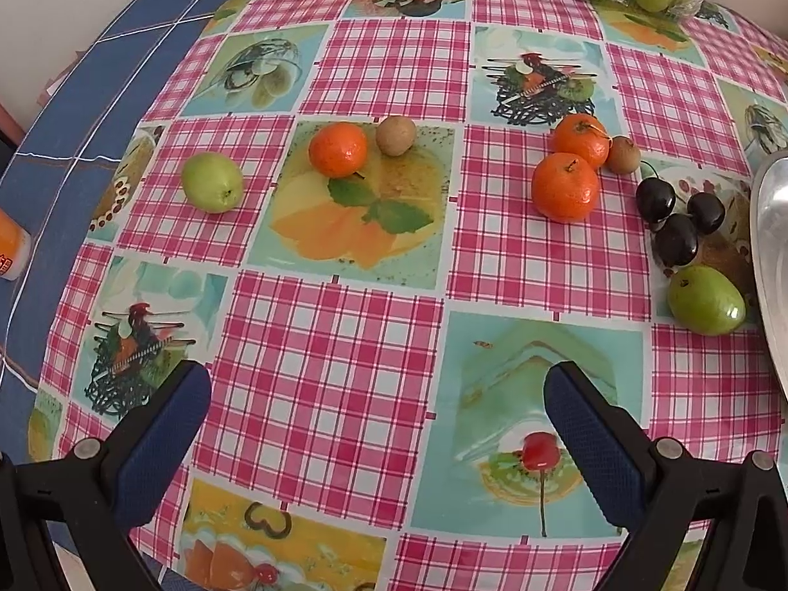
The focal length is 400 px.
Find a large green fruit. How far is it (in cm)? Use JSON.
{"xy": [706, 300], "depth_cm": 15.2}
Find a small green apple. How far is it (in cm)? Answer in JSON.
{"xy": [212, 181], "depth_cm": 22.7}
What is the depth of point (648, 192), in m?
0.197
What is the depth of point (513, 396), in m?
0.181
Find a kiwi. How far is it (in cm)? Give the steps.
Position in the image: (395, 135)
Edges: (396, 115), (396, 157)
Span in pixels = 157 - 115 = 42 px
Real span ≈ 2.6 cm
Depth = focal length * real span / span in pixels = 400 * 2.6 / 42 = 24.8 cm
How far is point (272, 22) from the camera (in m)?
0.349
